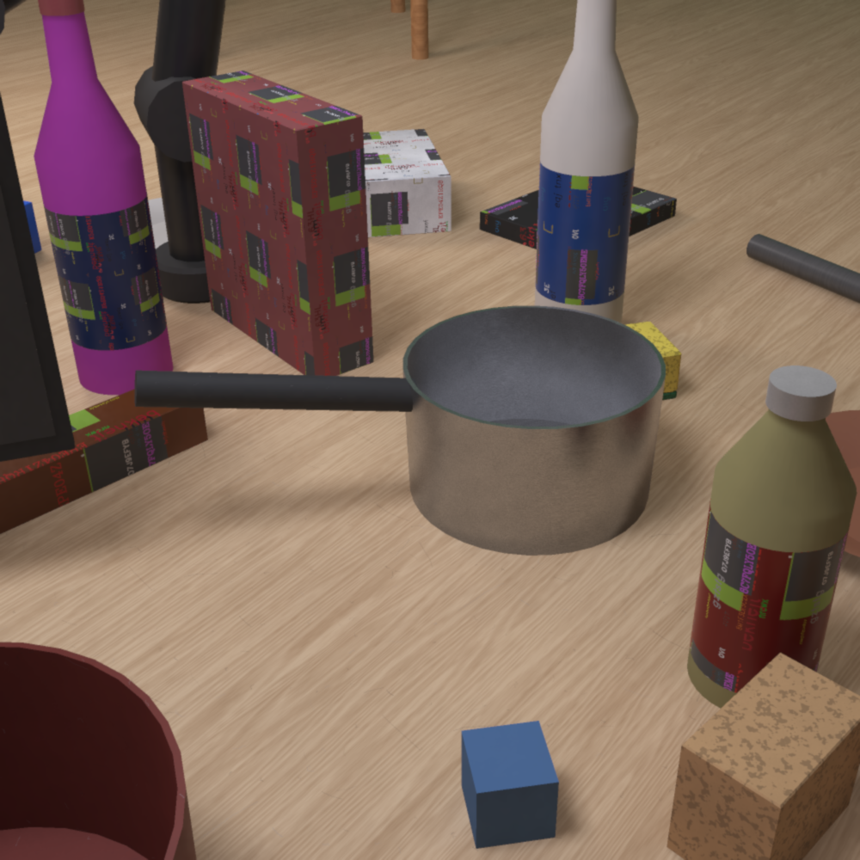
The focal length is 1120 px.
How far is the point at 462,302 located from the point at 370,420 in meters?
0.222

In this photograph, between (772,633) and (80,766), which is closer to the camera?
(80,766)

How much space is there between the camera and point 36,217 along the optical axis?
1.234 m

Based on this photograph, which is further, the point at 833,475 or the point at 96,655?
the point at 96,655

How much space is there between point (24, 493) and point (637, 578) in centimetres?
40.0

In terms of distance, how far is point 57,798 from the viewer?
0.518 metres

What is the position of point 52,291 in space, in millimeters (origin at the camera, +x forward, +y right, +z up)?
(1064, -359, 132)

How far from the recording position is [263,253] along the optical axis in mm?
899

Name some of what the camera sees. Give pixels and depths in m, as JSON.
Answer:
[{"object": "bottle", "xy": [97, 216], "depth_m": 0.814}]

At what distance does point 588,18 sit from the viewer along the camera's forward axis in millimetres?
832

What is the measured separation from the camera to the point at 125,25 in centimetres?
208.8

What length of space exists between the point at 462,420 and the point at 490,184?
0.696 metres

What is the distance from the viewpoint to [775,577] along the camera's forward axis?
21.19 inches

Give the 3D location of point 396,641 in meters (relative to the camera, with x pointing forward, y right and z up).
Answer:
(0.641, -0.019, -0.121)

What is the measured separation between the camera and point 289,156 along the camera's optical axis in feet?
2.671

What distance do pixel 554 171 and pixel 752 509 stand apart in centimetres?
43.3

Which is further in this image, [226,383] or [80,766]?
[226,383]

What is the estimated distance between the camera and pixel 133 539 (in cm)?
72.7
